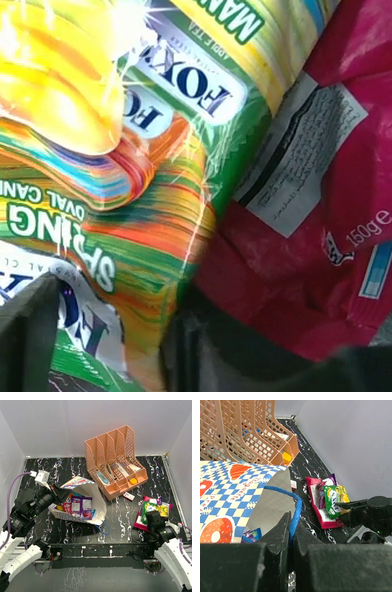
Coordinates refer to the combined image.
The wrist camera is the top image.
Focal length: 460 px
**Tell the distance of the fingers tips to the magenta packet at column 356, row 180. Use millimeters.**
79 mm

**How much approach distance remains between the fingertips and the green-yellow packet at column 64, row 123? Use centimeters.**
1.0 cm

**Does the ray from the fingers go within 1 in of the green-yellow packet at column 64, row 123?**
nope

